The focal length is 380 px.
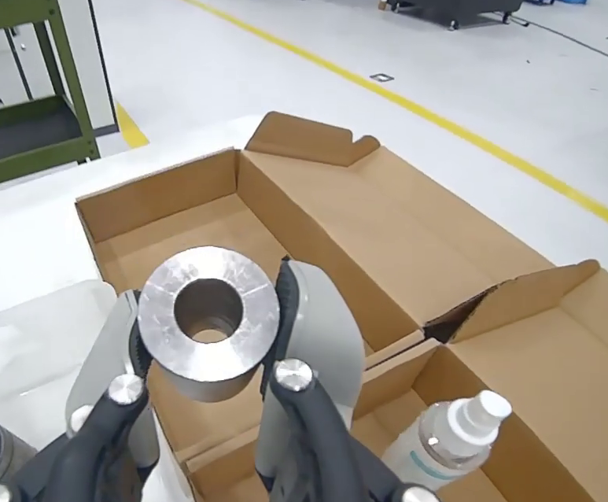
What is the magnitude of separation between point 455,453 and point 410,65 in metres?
2.93

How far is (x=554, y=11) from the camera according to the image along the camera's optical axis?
14.344 ft

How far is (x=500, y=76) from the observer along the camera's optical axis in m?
2.75

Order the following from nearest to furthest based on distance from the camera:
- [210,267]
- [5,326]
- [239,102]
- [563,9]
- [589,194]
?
[210,267] → [5,326] → [589,194] → [239,102] → [563,9]

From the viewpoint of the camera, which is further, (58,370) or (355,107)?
(355,107)

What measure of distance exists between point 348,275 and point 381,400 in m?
0.12

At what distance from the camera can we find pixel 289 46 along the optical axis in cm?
288.9

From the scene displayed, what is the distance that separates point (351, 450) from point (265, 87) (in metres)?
2.48

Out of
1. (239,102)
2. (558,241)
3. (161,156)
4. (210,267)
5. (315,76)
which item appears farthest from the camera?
(315,76)

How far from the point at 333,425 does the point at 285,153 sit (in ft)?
1.58

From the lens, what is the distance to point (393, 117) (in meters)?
2.15

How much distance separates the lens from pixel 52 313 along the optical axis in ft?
0.88

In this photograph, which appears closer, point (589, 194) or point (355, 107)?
point (589, 194)

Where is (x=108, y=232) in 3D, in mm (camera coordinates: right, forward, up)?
(-244, 437, 24)

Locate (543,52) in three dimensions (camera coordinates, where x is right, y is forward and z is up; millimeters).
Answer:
(1783, 3269, 1485)

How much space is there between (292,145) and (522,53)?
335.2cm

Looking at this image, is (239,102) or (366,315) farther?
(239,102)

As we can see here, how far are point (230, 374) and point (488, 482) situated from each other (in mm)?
295

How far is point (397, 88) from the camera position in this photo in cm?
245.1

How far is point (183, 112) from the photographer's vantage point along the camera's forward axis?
6.671 ft

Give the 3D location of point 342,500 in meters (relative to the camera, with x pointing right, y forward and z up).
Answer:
(0.007, 0.062, -0.043)

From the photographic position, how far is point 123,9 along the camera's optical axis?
3460mm

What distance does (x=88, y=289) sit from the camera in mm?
272
